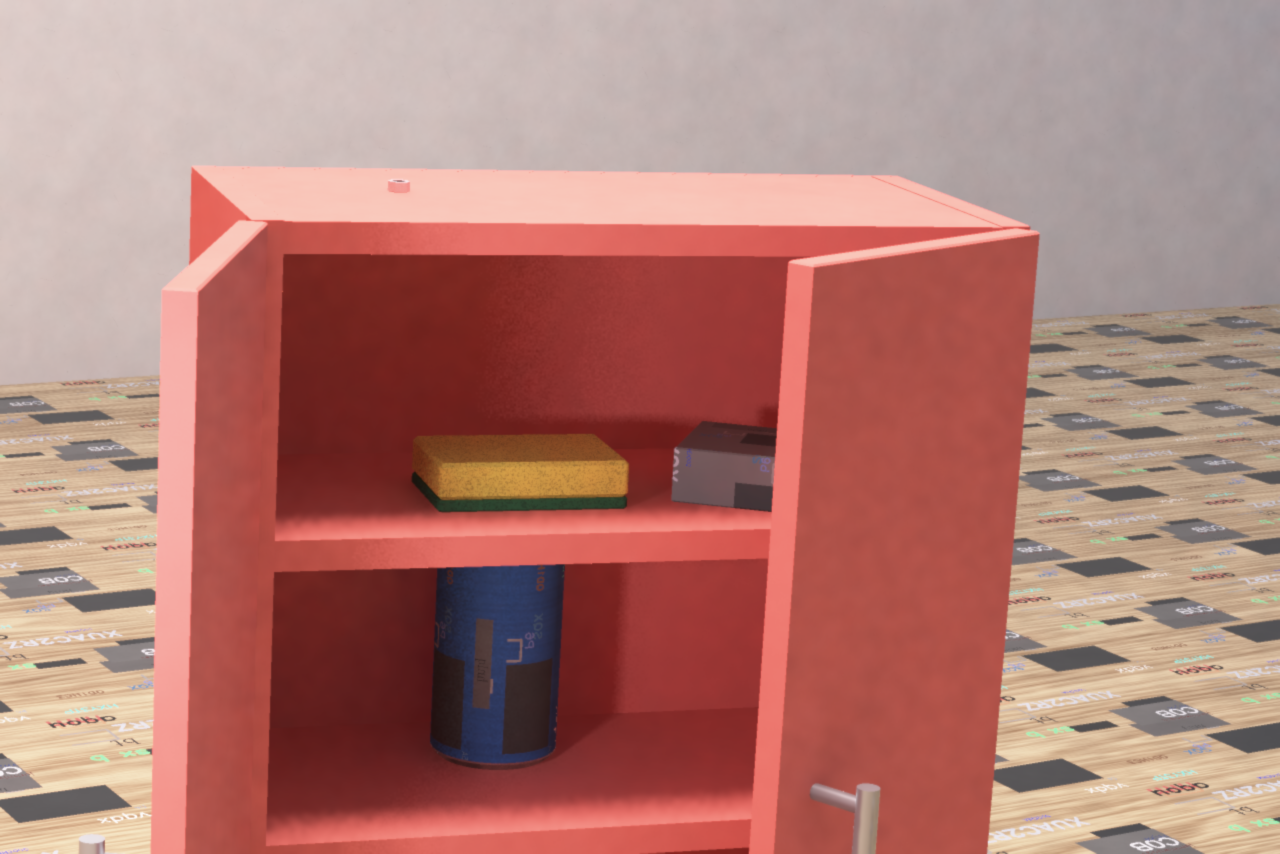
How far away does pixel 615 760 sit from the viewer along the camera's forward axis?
5.117 ft

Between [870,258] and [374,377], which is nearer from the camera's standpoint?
[870,258]

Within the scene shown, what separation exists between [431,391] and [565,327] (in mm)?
80

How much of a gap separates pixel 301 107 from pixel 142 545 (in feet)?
3.432

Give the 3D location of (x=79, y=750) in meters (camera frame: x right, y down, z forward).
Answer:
(-0.468, 0.270, 2.479)

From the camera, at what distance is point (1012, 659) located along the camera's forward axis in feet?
9.489

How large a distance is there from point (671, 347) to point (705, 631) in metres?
0.163

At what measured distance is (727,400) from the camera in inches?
63.64

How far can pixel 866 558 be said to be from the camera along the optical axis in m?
1.380

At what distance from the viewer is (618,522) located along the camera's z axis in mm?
1447

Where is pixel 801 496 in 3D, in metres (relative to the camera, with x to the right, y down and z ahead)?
(0.072, 0.031, 1.331)

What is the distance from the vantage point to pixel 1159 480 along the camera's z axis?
3.694 m

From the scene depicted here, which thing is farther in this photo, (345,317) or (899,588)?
(345,317)

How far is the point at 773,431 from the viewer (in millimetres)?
1537

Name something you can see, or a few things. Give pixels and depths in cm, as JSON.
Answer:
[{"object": "nut", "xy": [399, 186], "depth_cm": 145.3}, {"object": "can", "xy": [496, 664], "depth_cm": 151.7}]

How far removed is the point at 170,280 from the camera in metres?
3.961

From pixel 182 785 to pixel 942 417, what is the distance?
1.360ft
